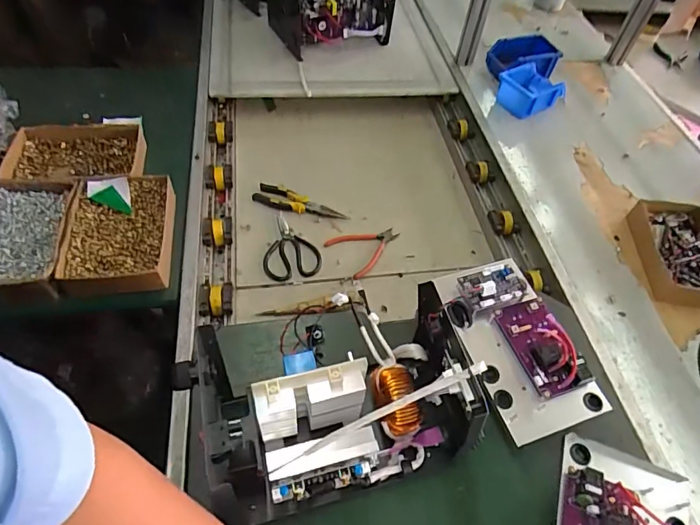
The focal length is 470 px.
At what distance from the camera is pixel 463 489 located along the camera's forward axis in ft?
1.93

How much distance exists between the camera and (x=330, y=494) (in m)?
0.55

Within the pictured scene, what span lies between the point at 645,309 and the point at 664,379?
0.13m

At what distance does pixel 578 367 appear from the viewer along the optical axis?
24.33 inches

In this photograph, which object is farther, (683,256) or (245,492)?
(683,256)

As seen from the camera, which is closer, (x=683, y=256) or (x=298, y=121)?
(x=683, y=256)

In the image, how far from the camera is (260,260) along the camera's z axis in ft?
2.86

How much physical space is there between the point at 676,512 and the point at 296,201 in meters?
0.77

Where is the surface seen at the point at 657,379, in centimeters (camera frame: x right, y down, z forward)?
(47.5, 18.0, 71.1)

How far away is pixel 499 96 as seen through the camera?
1.10 m

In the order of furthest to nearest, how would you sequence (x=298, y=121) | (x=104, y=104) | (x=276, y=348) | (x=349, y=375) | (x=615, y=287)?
1. (x=298, y=121)
2. (x=104, y=104)
3. (x=615, y=287)
4. (x=276, y=348)
5. (x=349, y=375)

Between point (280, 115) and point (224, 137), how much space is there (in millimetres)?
190

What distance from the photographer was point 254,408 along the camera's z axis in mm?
508

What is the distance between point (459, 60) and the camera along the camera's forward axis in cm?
121.4

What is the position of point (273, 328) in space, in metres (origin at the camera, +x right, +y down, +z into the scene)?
(-0.114, 0.099, 0.706)

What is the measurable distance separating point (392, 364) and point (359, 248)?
0.37m

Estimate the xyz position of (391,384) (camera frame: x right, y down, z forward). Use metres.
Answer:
(0.050, 0.145, 0.557)

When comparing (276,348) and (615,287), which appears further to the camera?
(615,287)

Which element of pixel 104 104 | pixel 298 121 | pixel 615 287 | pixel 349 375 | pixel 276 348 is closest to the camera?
pixel 349 375

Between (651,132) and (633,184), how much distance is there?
181 mm

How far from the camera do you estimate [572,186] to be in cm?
99.7

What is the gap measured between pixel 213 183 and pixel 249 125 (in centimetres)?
25.3

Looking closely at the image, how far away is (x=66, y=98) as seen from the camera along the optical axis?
40.28 inches
